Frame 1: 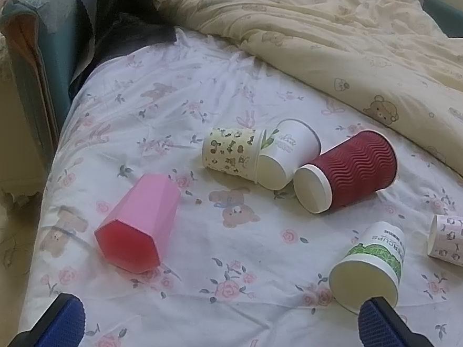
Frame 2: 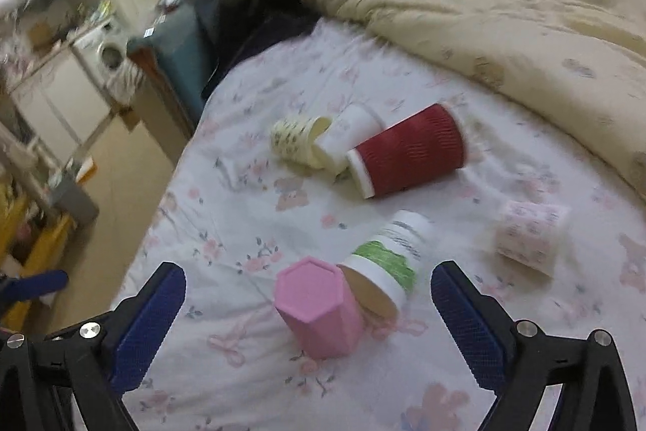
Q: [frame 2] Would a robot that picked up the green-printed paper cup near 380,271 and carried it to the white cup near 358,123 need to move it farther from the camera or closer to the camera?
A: Farther
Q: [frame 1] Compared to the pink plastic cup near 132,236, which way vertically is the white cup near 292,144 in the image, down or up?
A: Up
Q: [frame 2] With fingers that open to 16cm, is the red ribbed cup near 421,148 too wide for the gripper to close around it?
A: No
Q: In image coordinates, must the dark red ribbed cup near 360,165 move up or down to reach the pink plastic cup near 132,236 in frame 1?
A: Down
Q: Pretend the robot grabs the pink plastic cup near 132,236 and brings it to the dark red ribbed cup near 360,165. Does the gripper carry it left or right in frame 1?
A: Right
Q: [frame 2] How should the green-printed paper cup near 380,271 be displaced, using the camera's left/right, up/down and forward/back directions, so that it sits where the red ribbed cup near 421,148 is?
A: Right by 6.7cm, then up by 10.4cm, then forward by 8.8cm
